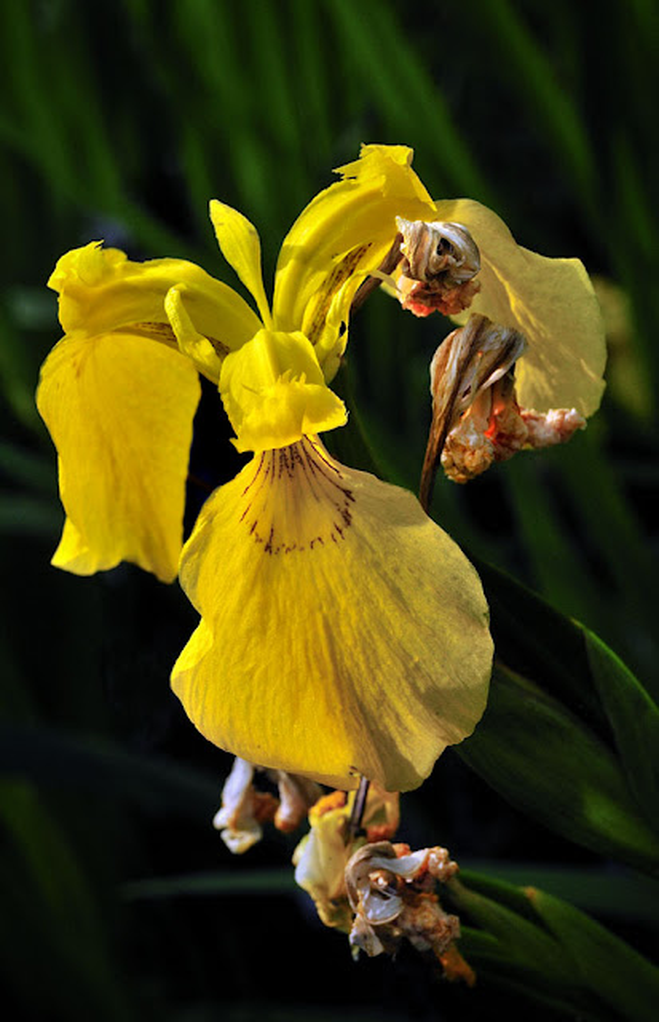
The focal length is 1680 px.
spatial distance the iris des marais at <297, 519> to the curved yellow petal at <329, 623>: 1.6 cm
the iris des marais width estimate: 8.0 cm
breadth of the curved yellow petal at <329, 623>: 4.2 cm
